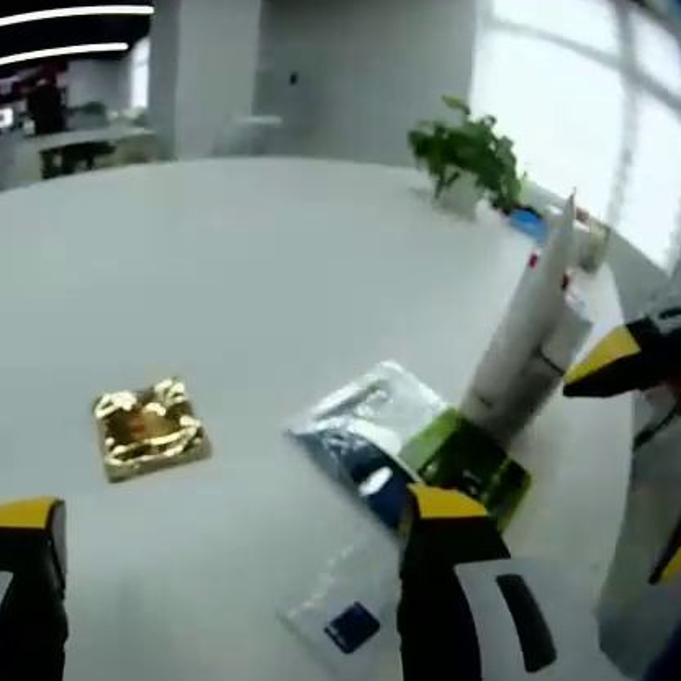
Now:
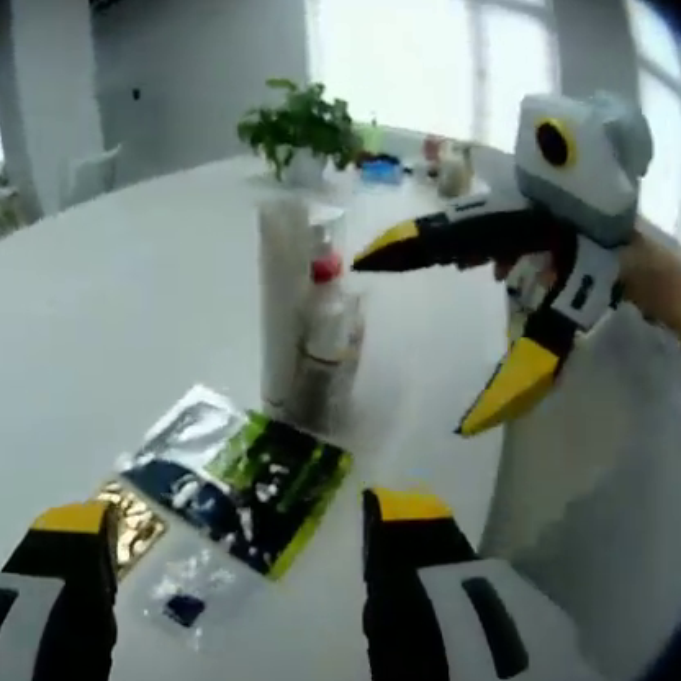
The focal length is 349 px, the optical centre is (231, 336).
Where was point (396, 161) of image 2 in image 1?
[541, 218]
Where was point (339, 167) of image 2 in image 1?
[493, 205]
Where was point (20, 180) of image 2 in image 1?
[161, 125]
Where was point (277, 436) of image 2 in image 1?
[469, 439]
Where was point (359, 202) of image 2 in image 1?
[509, 244]
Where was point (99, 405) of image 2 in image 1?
[269, 345]
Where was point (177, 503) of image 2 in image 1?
[366, 488]
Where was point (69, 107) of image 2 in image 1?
[227, 71]
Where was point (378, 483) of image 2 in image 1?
[545, 516]
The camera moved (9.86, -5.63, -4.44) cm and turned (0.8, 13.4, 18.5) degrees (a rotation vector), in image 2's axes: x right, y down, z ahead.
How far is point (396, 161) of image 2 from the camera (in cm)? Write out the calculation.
In image 1: (541, 218)
Lens distortion: too large to triangulate
Depth by eye ≈ 114.1 cm
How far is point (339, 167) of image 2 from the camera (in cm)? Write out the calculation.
In image 1: (493, 205)
Lens distortion: too large to triangulate
Depth by eye ≈ 99.3 cm
